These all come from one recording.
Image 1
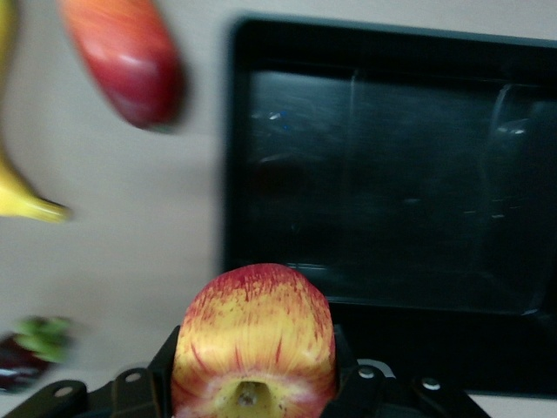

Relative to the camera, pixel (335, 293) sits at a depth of 34.1 cm.
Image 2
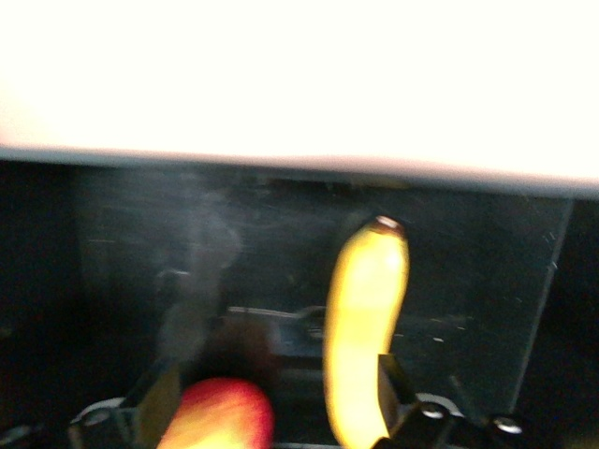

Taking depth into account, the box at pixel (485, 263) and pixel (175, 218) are 19.9 cm apart.
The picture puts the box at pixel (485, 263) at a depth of 23.3 cm.
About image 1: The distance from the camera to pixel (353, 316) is 33.2 cm.
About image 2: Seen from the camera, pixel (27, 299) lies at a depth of 19.7 cm.
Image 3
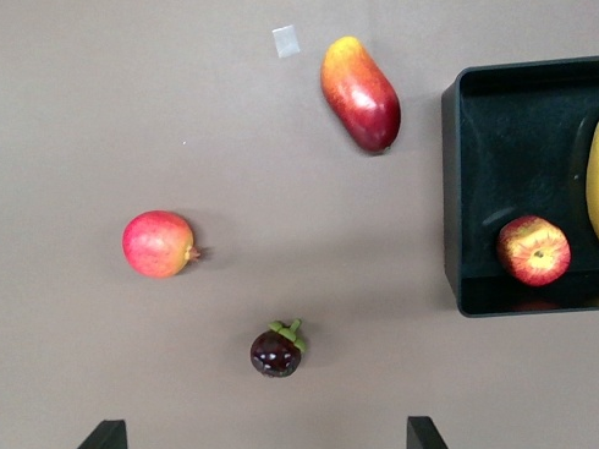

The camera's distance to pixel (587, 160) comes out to 54.1 cm.
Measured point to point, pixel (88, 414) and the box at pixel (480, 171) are 60.6 cm apart.
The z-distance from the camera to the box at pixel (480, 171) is 54.8 cm.
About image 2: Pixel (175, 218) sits 22.4 cm from the camera.
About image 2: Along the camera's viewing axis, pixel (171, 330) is 24.9 cm out.
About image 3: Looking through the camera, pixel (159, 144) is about 56.0 cm away.
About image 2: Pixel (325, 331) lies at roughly 24.9 cm from the camera.
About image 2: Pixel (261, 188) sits 21.8 cm from the camera.
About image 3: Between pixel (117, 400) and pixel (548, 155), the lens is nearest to pixel (548, 155).
